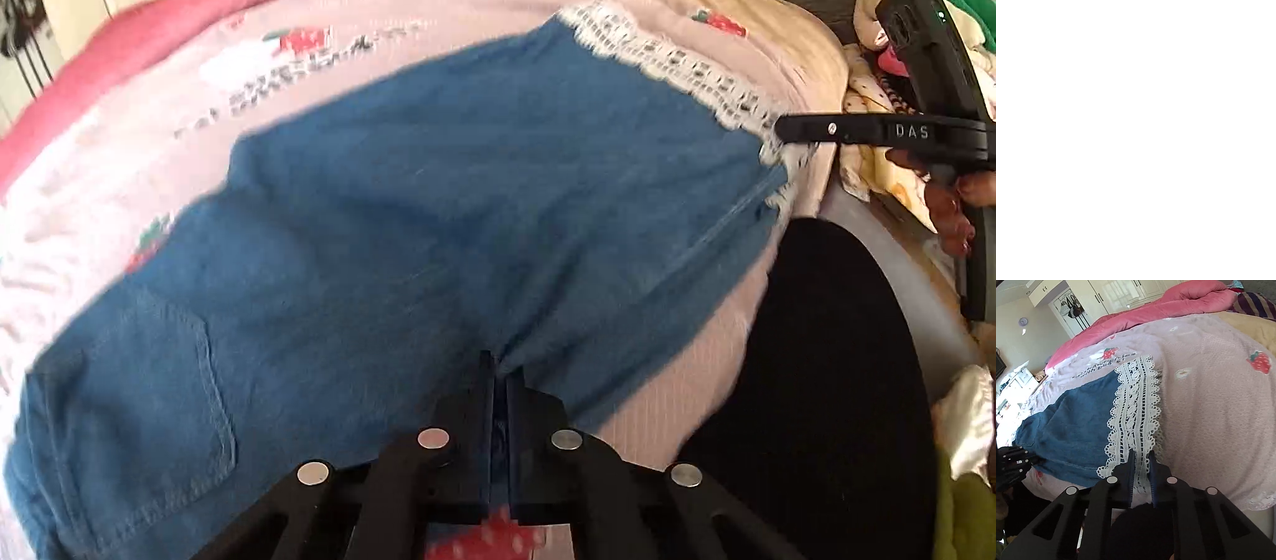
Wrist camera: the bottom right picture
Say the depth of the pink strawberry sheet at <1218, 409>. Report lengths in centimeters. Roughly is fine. 13cm
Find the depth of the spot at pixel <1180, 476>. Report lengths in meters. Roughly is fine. 0.12m
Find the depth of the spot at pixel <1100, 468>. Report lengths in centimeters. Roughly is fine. 14cm
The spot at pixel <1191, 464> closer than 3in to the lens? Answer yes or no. No
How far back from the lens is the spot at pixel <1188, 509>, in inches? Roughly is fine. 2in
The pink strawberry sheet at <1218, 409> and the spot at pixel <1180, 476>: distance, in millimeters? 86mm
